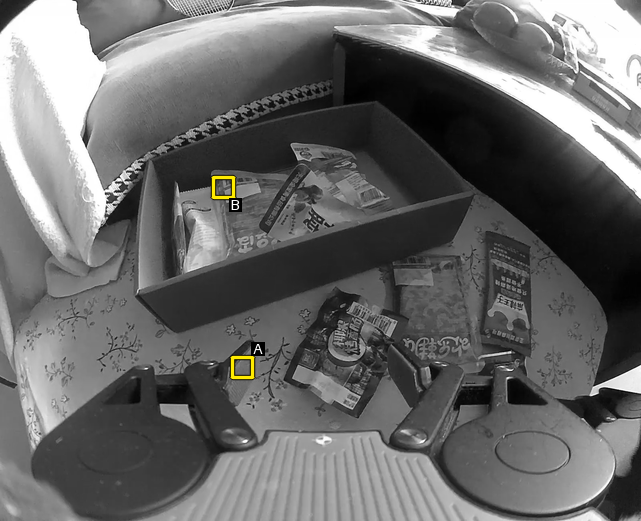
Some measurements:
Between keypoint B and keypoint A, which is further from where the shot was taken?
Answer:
Keypoint B is further.
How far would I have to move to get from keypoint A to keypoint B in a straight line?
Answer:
roughly 22.2 cm
